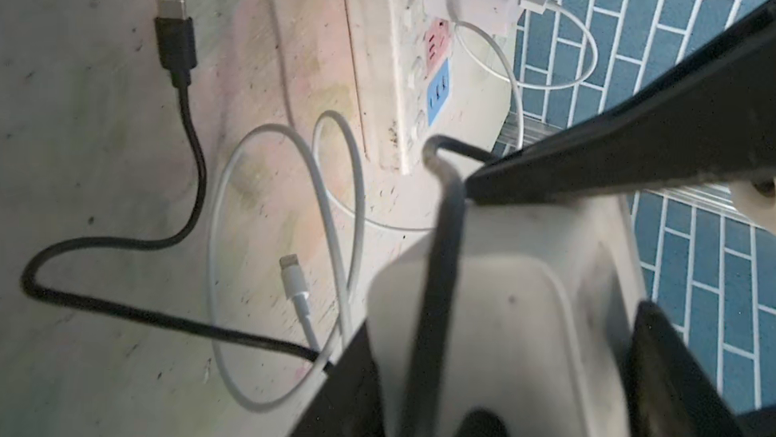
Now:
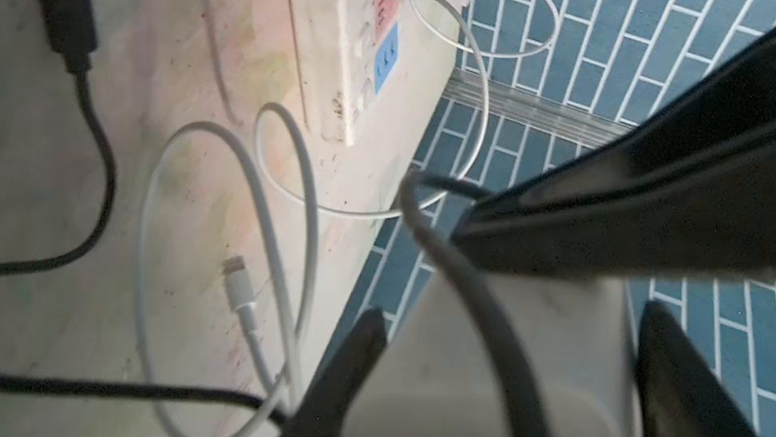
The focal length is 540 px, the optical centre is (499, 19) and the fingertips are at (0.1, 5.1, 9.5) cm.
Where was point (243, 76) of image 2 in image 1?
[310, 103]
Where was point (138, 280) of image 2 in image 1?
[210, 278]
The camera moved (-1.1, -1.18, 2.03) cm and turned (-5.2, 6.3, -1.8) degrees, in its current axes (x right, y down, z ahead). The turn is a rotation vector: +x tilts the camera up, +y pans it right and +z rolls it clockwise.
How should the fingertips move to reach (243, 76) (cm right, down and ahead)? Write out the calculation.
Match in image 1: (310, 103)
Lens distortion: small, but non-square pixels can throw off triangulation
Depth ≈ 24.0 cm
Right of the camera ≈ -11.4 cm
Down from the camera ≈ 2.3 cm
Offset = (right, down, depth) - fingertips = (-11.4, 2.3, 24.0) - (0.1, 5.1, 9.5) = (-11.5, -2.8, 14.5) cm
Between the fingers? no
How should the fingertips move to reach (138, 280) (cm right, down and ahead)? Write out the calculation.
Match in image 1: (210, 278)
Lens distortion: small
Corrected for the turn = (210, 278) rotated by (5.2, -6.3, 1.8) degrees = (134, 225)
Shift in y = 225 - 280 = -55 px
Pixels from centre = 225 - 19 = 206 px
Depth = (focal length * move down - pixels from centre * move ahead) / shift = (540 * (-1.18) - 206 * 2.03) / (-55) = (-637.2 - 418.18) / (-55) = -1055.38 / (-55) = 19.2 cm
Right of the camera ≈ -12.9 cm
Down from the camera ≈ 8.7 cm
Offset = (right, down, depth) - fingertips = (-12.9, 8.7, 19.2) - (0.1, 5.1, 9.5) = (-13.0, 3.6, 9.7) cm
Between the fingers? no
